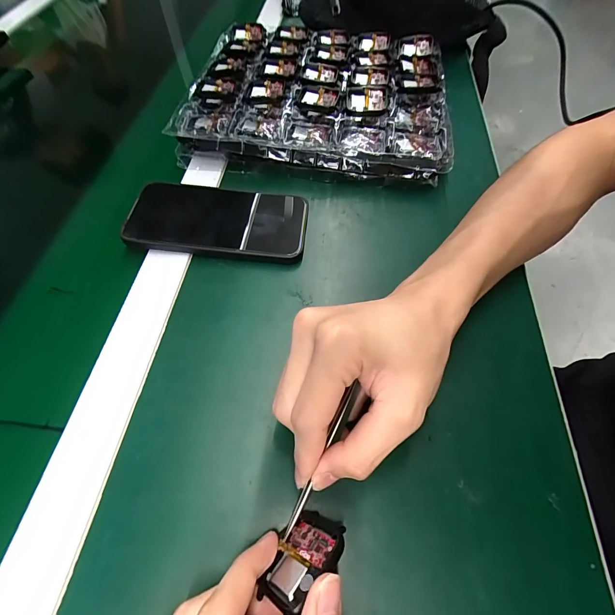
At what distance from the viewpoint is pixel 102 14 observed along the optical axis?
195.3 centimetres

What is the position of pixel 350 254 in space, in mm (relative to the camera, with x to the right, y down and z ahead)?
(40, -49, 307)

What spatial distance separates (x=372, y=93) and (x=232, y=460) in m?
0.37

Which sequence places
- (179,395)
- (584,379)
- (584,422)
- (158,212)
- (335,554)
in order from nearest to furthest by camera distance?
(335,554), (179,395), (158,212), (584,422), (584,379)

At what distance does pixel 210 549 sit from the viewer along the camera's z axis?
0.19m

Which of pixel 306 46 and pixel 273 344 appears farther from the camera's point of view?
pixel 306 46

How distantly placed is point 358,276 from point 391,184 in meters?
0.12

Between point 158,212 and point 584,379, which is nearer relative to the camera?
point 158,212

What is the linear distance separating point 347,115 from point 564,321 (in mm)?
1124

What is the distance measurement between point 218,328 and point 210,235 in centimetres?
8.9

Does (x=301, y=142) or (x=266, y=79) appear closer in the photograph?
(x=301, y=142)

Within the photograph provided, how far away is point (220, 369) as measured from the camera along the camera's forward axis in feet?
0.80

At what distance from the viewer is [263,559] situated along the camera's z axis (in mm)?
169

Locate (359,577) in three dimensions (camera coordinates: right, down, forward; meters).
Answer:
(0.029, 0.151, 0.186)

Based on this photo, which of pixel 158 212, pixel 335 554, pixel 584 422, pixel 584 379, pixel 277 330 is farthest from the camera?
pixel 584 379

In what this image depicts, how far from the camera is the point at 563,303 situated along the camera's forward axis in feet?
3.64

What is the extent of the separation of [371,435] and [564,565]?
138mm

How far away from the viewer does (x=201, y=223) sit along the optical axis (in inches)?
11.87

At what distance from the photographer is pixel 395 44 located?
427 mm

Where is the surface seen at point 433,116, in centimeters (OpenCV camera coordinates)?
(13.7, -20.7, 36.0)

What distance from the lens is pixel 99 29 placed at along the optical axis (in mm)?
2072

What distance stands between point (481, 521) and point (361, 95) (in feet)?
1.28

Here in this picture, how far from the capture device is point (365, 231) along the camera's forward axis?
0.32 m
